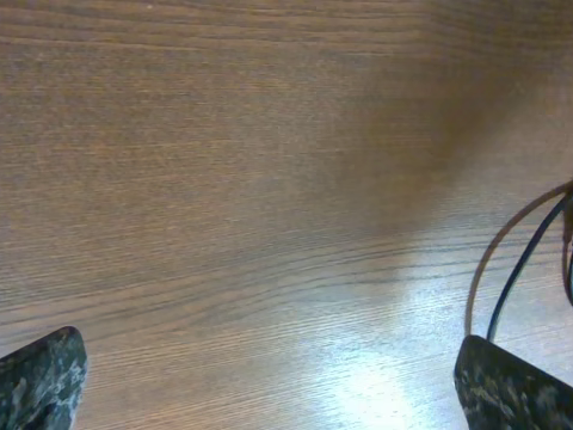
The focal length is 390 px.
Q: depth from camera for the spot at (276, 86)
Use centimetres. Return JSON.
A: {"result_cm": 24.2}
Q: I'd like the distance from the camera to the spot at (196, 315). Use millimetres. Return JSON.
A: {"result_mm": 249}
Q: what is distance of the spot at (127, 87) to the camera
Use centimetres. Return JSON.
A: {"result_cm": 21.5}
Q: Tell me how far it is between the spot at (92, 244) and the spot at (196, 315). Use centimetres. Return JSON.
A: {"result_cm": 7.8}
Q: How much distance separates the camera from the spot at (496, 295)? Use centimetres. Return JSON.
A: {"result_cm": 33.1}
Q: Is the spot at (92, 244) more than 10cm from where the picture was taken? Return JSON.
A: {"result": true}
